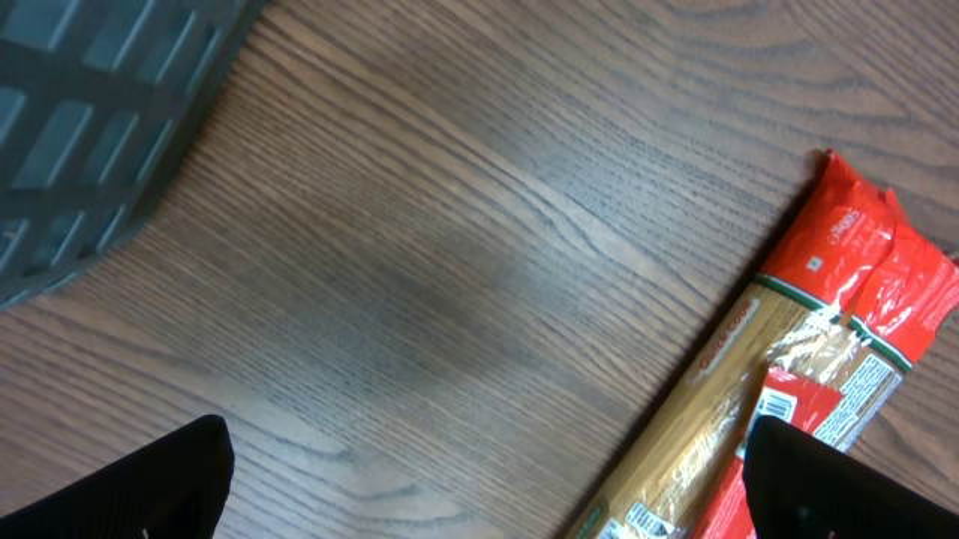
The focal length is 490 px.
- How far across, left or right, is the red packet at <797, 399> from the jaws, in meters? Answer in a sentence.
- The off-center distance of the red packet at <797, 399> from the gripper centerline is 0.136 meters right.
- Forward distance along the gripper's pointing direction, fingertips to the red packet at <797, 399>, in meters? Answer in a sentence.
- Along the tool axis, the red packet at <797, 399> sits beyond the tool tip by 0.091 meters.
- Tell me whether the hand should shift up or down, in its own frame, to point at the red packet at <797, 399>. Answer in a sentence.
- For pointing at the red packet at <797, 399>, the required vertical shift in the gripper's frame is down.
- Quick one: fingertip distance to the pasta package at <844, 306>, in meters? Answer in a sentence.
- The gap from the gripper tips to the pasta package at <844, 306> is around 0.196 meters.
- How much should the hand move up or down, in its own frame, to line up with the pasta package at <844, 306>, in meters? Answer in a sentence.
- For the arm to point straight at the pasta package at <844, 306>, its up/down shift in the gripper frame is 0.034 meters down.
